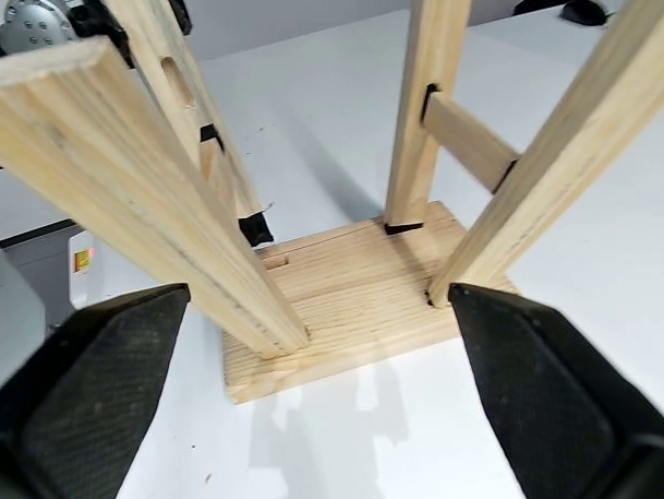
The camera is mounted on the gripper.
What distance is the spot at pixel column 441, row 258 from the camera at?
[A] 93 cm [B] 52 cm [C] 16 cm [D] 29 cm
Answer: [D]
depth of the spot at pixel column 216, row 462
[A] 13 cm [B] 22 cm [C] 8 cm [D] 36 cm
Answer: [B]
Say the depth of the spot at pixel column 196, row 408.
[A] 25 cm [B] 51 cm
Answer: [A]
